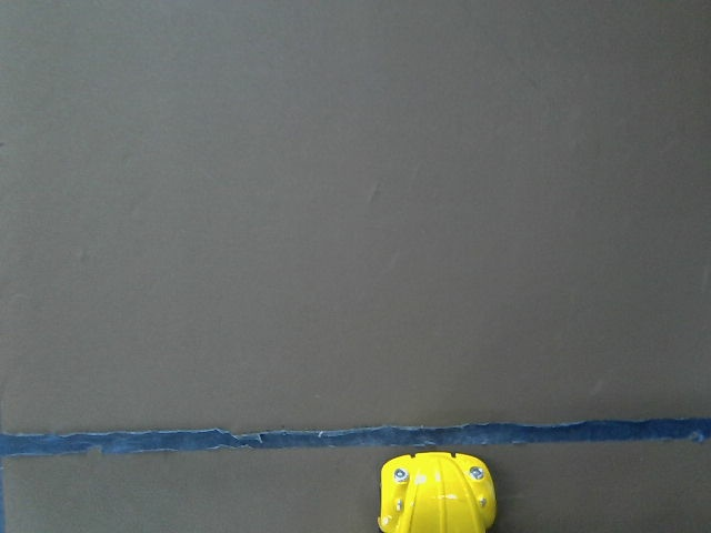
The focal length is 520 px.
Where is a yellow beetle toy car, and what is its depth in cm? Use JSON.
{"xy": [433, 491], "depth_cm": 20.3}
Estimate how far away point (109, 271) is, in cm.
21.8
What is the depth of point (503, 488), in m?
0.230
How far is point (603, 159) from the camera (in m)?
0.227
